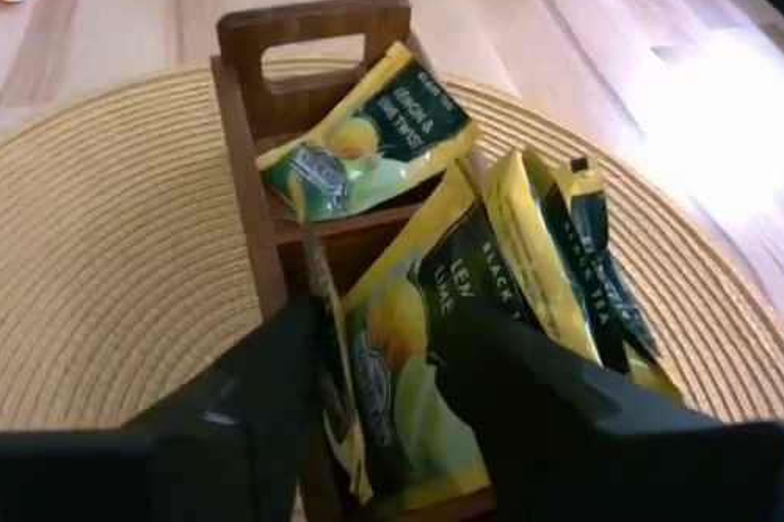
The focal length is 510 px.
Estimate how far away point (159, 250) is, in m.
0.197
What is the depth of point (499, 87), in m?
0.256
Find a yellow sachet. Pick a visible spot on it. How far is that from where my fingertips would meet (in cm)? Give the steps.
Where the fingertips would meet: pixel (394, 323), depth ≈ 10.9 cm
Yellow sachet: pixel (397, 130), depth ≈ 17.5 cm
Ahead = object depth − fingertip depth = 17.5 − 10.9 = 6.6 cm
Right of the fingertips ≈ 0.8 cm
Down from the fingertips ≈ -5.5 cm
Distance = √(ahead² + right² + down²) = √(6.6² + 0.8² + (-5.5)²) = 8.6 cm
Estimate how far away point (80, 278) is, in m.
0.188
